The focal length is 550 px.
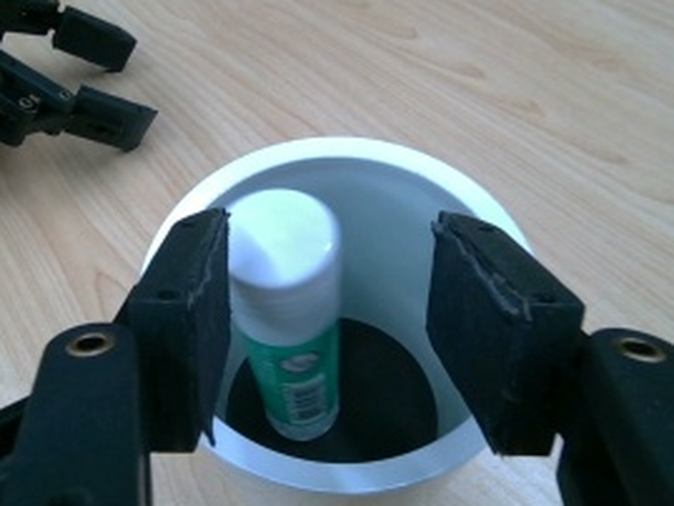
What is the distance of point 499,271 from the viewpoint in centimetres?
8.4

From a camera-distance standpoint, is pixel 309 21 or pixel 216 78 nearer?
pixel 216 78

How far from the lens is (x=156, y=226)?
0.241 metres

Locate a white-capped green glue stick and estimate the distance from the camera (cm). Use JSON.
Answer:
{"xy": [289, 314], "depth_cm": 9.8}

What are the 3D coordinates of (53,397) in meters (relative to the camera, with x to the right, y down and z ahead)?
(-0.032, 0.016, 0.058)

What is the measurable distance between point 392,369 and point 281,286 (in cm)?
11.4

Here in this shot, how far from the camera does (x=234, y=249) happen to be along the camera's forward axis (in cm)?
9.3

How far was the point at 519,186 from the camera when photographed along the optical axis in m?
0.259

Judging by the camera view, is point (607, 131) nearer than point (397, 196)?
No

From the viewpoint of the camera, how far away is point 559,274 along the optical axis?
0.233m

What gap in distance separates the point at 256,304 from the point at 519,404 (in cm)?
4.4

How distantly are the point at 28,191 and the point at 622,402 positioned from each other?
0.265 metres

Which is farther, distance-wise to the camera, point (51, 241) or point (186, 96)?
point (186, 96)

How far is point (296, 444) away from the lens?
18.1 cm

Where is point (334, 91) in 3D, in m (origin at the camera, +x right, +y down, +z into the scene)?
(-0.002, -0.088, 0.295)

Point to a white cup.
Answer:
(347, 314)

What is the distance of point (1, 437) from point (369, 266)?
0.122 m

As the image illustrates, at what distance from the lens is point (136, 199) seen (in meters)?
0.250

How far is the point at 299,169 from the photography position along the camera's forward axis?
0.140 m
